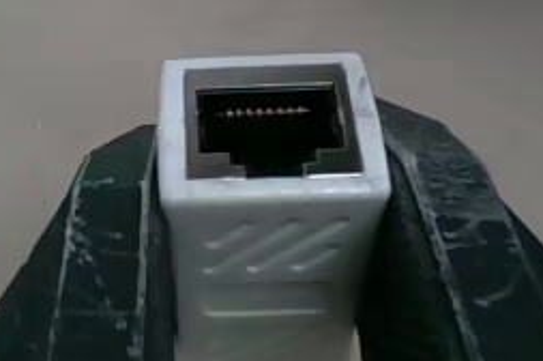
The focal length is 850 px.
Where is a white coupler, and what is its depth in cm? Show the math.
Position in the image: (269, 179)
Opposite edges: (168, 216), (382, 209)
Apparent size = √((382 - 168)² + (216 - 209)²) = 214 px
Real size ≈ 1.9 cm
Distance from the camera = focal length · real size / apparent size = 850 · 1.9 / 214 = 7.5 cm
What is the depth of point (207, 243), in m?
0.079
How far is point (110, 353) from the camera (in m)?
0.061
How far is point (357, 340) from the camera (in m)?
0.087
